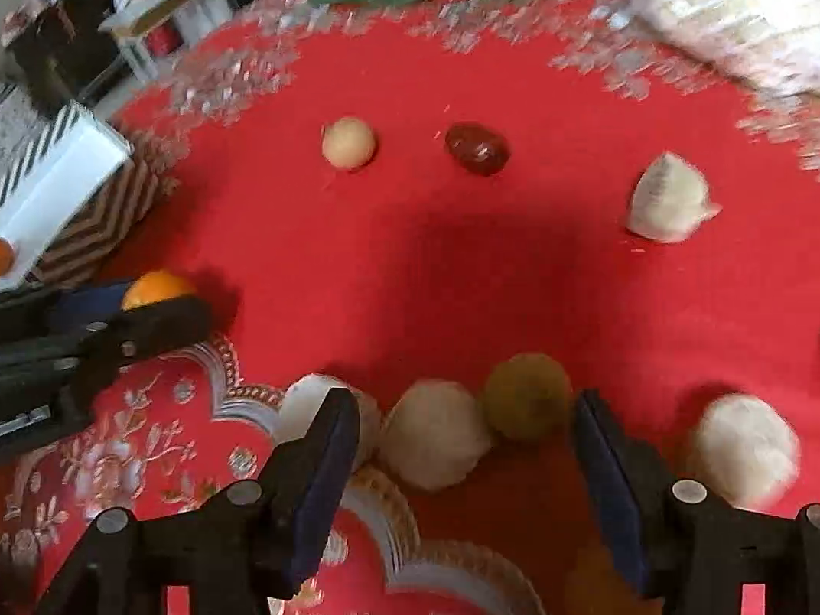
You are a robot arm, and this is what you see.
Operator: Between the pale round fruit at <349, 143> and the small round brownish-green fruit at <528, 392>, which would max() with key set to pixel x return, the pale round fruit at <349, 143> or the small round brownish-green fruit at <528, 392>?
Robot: the small round brownish-green fruit
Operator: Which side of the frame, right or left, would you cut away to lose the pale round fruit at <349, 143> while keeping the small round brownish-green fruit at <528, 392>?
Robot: left
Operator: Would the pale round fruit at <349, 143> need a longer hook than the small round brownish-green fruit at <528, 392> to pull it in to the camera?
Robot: yes
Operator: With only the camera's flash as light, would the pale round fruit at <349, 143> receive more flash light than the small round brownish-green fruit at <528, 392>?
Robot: no
